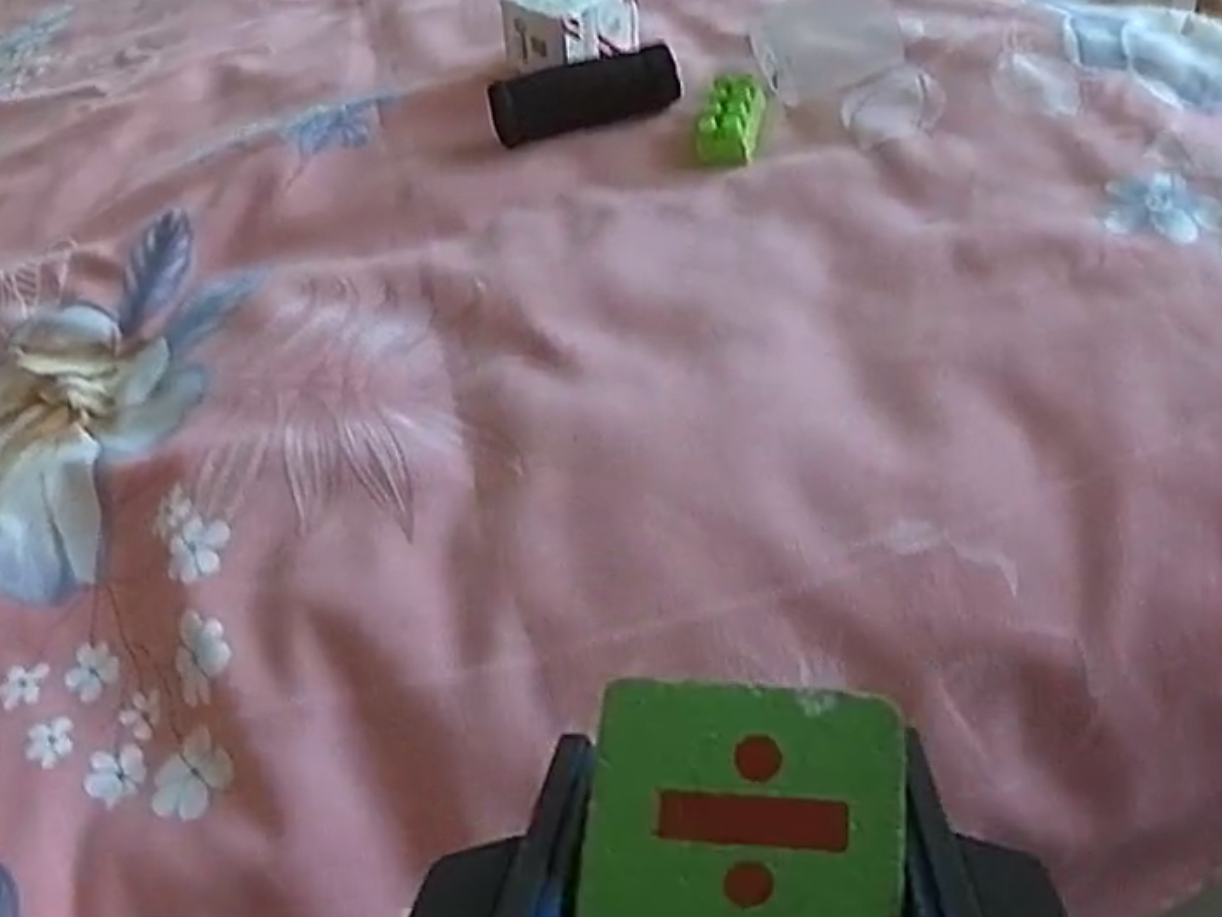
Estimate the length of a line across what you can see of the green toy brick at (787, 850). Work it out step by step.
Physical size ≈ 2.9 cm
Endpoints: (583, 842), (902, 856)
Apparent size = √((902 - 583)² + (856 - 842)²) = 319 px
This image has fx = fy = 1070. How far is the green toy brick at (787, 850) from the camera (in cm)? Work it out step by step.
Depth = focal length · physical size / apparent size = 1070 · 2.9 / 319 = 9.7 cm
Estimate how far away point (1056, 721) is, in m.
0.290
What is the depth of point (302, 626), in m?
0.299
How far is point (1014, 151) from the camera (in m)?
0.399
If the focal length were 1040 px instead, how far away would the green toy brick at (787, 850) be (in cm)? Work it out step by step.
Depth = focal length · physical size / apparent size = 1040 · 2.9 / 319 = 9.5 cm
